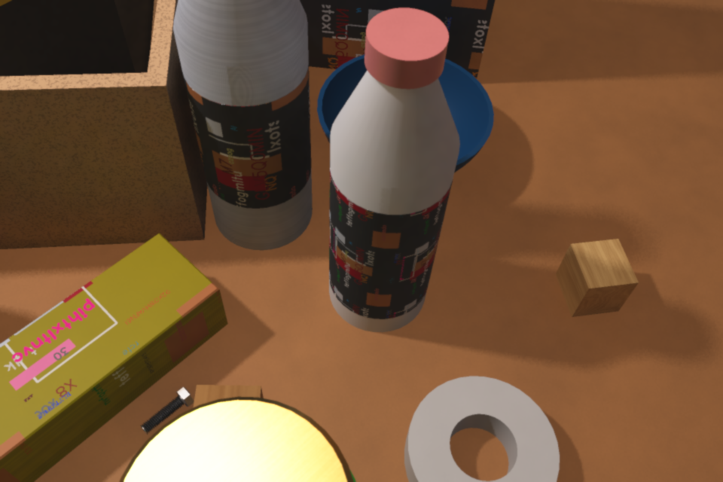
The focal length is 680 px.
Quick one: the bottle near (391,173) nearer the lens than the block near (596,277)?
Yes.

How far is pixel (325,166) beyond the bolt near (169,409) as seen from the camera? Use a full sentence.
Measured from the camera, pixel (325,166) sits behind the bolt near (169,409) by 107 mm.

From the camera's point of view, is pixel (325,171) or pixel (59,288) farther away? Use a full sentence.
When pixel (59,288) and pixel (325,171) are compared by camera distance, the farther is pixel (325,171).

